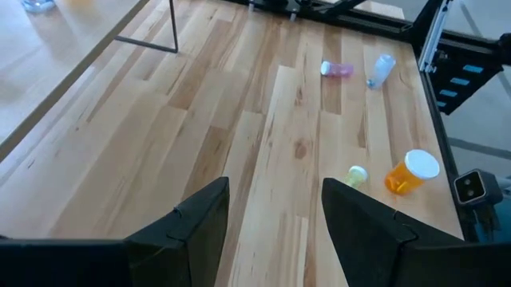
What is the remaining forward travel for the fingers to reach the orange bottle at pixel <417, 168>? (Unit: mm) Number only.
217
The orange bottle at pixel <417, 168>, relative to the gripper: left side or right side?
right
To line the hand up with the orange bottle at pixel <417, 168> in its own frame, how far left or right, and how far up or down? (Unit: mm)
204 to the right, 91 down
